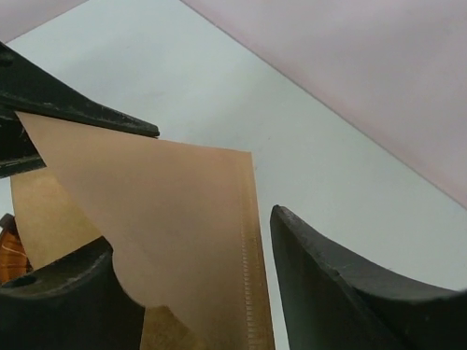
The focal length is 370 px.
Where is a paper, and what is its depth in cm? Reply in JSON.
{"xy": [172, 204], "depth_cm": 14.0}
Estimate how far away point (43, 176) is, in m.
0.164
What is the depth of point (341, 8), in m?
0.537
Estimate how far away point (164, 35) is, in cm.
73.3
